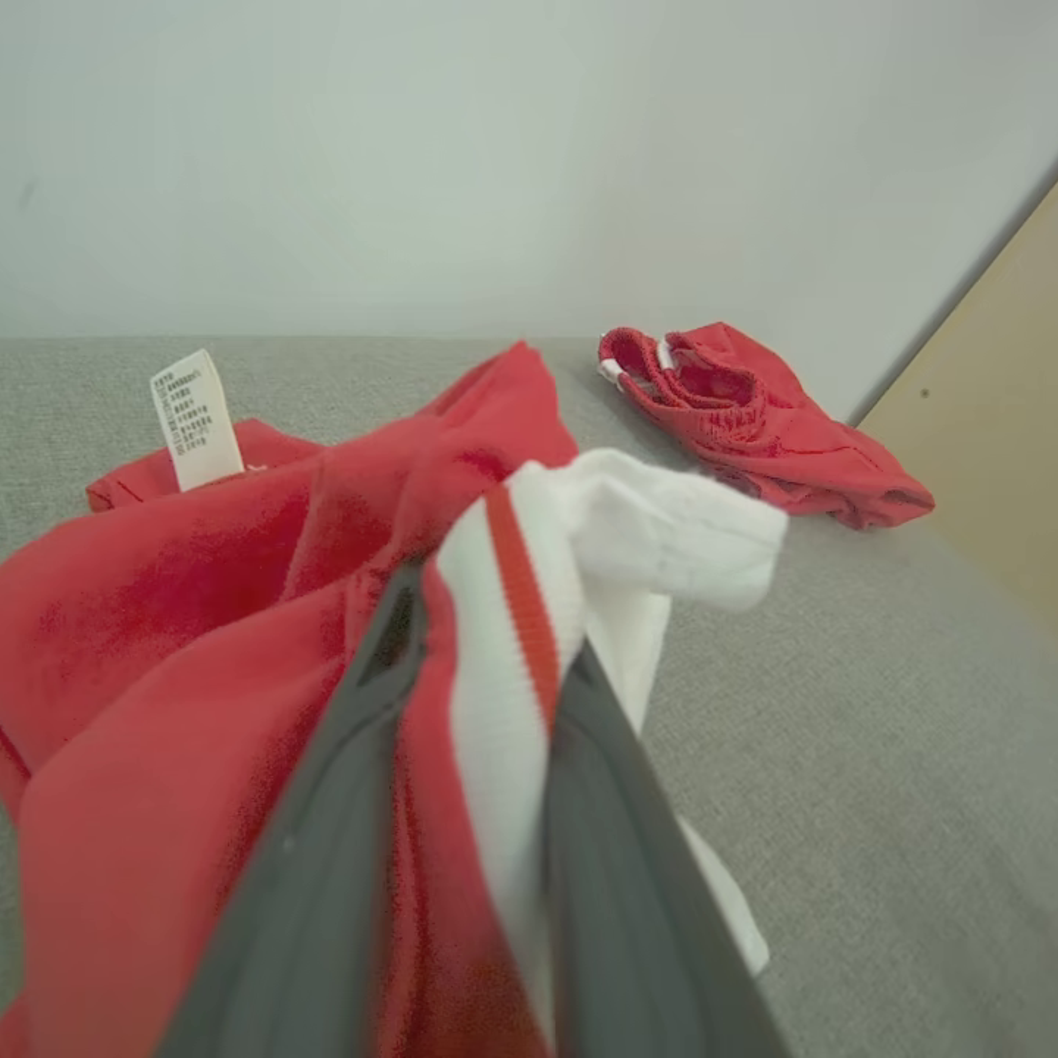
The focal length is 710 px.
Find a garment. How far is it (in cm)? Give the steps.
Location: (706, 379)
Endpoints: (656, 341), (885, 525)
Size in the image = √((885 - 656)² + (525 - 341)²) = 294 px
Actual size ≈ 16.9 cm
Distance = focal length × actual size / size in the image = 710 × 16.9 / 294 = 40.8 cm
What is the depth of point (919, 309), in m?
1.09
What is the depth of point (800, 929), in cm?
20.5
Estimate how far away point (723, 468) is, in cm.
37.5
